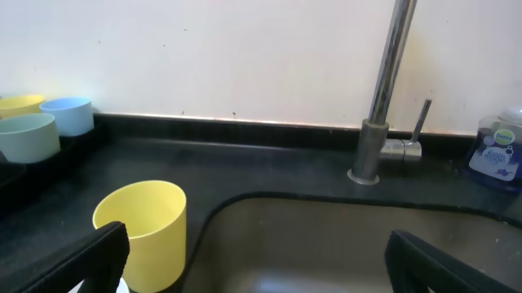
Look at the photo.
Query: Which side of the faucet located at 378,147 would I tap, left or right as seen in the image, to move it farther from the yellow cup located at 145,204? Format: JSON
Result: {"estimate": "left"}
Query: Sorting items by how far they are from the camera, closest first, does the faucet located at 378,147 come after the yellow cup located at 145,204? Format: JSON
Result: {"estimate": "yes"}
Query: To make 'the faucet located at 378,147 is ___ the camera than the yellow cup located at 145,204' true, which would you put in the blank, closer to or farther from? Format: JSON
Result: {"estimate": "farther from"}
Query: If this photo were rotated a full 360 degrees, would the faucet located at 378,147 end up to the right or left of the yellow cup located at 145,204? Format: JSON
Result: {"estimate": "right"}
